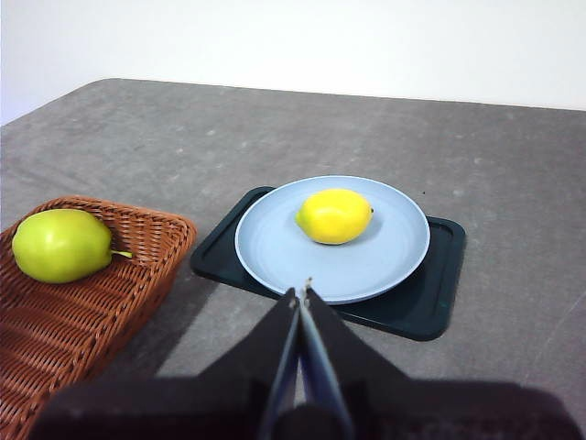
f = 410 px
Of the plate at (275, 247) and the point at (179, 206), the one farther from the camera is the point at (179, 206).
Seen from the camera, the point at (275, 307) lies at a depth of 112 millimetres.
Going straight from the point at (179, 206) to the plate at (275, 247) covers 167 millimetres.
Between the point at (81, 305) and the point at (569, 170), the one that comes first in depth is the point at (81, 305).
